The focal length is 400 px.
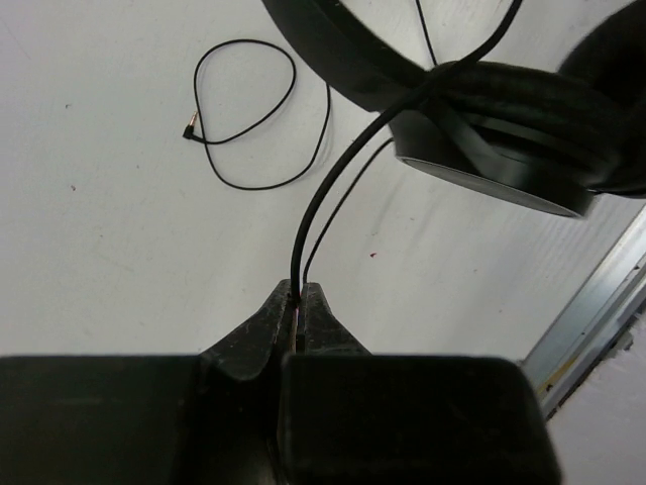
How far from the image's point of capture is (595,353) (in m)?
0.30

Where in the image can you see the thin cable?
(338,172)

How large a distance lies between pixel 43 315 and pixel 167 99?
34.5 centimetres

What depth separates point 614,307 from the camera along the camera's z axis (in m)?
0.29

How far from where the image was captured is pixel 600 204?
282 mm

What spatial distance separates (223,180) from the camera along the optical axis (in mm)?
387

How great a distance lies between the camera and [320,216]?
1.180 ft

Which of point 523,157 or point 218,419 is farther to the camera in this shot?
point 523,157

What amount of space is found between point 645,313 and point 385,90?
0.967 feet

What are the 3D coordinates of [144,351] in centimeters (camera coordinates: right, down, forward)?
(-20.2, 12.4, 46.8)

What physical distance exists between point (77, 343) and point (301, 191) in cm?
37.3

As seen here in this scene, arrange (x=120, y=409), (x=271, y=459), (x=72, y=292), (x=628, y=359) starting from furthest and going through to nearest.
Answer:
1. (x=72, y=292)
2. (x=628, y=359)
3. (x=271, y=459)
4. (x=120, y=409)

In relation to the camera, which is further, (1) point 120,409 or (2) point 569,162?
(2) point 569,162

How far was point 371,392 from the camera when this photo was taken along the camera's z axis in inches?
1.28

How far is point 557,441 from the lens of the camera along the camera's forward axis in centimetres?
32.0

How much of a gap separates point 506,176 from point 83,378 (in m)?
0.12

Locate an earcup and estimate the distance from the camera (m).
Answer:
[495,141], 0.113 m

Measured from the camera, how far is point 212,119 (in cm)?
38.2

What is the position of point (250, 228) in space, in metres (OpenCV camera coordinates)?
(-0.063, -0.017, 0.388)
